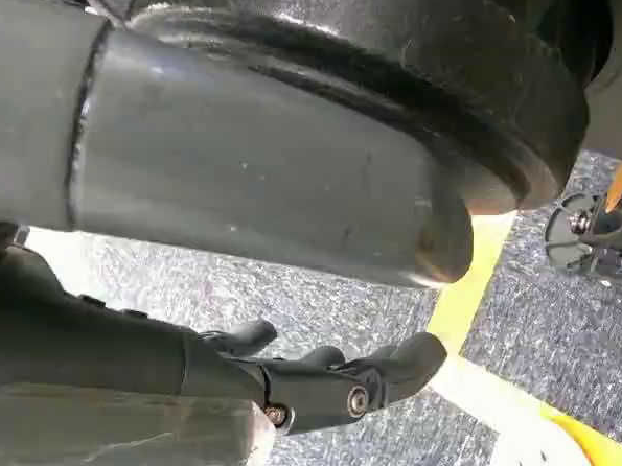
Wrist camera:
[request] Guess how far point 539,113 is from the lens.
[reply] 77 mm
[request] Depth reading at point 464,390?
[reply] 562 mm
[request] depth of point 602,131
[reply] 140 mm
